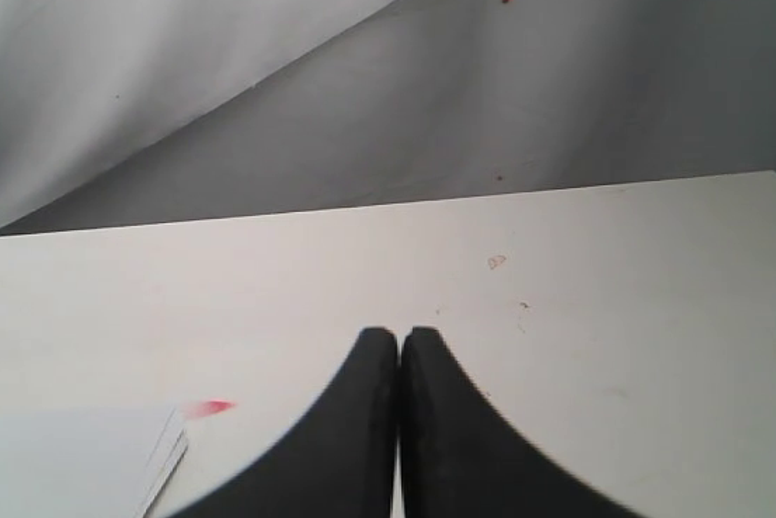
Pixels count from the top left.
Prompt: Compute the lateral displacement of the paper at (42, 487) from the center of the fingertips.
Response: 196 millimetres left.

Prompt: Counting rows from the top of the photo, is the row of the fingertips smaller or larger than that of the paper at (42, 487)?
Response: Smaller.

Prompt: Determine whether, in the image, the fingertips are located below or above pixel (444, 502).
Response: Above.

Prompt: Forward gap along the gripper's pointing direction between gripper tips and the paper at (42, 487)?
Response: Approx. 221 millimetres.

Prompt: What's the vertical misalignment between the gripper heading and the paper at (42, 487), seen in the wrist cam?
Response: 207 millimetres down.

